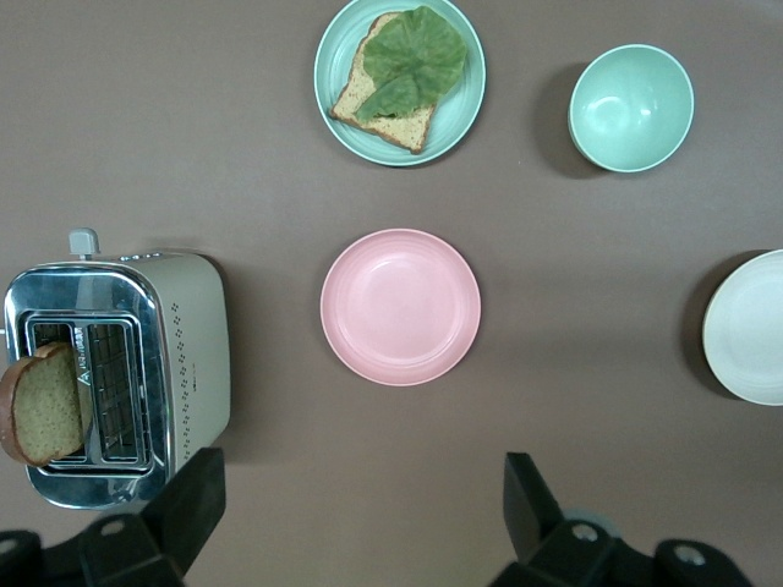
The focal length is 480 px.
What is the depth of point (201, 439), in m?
0.52
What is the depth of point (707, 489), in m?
0.62
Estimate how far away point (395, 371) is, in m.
0.60
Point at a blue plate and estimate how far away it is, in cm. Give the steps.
Location: (458, 109)
Edge pixels: (315, 83), (485, 83)
Size in pixels = 485 - 315 = 170 px
Physical size: about 19.8 cm
Distance from the camera = focal length * physical size / size in pixels = 480 * 19.8 / 170 = 55.9 cm
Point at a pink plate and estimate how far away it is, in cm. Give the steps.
Location: (400, 300)
Edge pixels: (321, 307), (480, 307)
Size in pixels = 480 - 321 = 159 px
Physical size: about 19.7 cm
Distance from the camera = focal length * physical size / size in pixels = 480 * 19.7 / 159 = 59.5 cm
